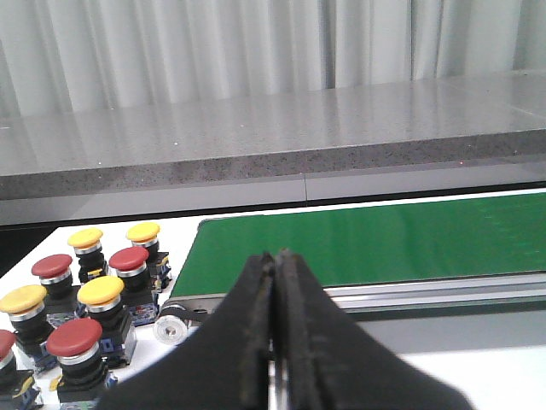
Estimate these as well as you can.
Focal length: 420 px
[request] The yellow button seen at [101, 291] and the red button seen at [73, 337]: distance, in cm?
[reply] 5.9 cm
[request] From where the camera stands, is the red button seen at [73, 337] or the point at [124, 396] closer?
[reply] the point at [124, 396]
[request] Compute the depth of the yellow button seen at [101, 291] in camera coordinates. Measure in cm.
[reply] 36.7 cm
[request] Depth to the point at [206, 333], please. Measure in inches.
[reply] 2.8 in
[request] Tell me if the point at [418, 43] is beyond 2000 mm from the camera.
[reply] no
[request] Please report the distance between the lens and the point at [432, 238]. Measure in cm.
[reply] 40.0 cm
